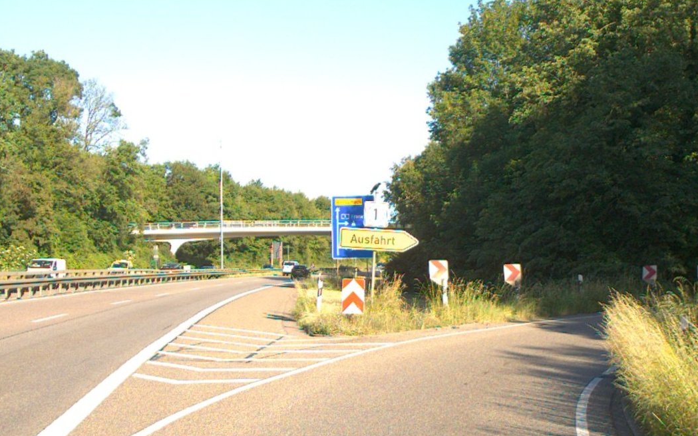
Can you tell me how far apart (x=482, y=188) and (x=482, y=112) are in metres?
18.7

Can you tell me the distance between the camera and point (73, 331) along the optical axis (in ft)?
75.3

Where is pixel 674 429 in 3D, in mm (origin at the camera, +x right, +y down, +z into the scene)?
(2836, 1758, 9379)

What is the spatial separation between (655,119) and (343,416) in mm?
44644

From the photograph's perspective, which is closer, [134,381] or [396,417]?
[396,417]

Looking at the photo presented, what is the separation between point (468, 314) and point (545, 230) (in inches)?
768

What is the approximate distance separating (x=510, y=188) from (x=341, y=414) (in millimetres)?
47771

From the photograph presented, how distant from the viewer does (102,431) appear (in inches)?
382

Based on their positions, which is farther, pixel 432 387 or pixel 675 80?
pixel 675 80

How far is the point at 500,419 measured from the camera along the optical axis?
38.9ft

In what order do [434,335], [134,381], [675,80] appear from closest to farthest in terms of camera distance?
[134,381], [434,335], [675,80]

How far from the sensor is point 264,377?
1502cm

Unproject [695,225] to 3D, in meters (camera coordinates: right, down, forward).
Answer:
(14.12, 0.32, 44.29)

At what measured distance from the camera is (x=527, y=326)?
28544 millimetres

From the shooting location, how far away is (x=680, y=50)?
48.8 meters

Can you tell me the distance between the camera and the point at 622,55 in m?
44.3

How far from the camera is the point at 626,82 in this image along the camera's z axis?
146 ft

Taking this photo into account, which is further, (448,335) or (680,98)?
(680,98)

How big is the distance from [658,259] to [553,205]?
5.54m

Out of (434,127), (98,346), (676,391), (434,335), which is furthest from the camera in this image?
(434,127)

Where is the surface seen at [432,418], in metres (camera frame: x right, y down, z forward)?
(0.91, 2.08, 11.66)

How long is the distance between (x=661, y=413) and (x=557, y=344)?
1395cm

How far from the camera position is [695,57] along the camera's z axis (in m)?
49.0
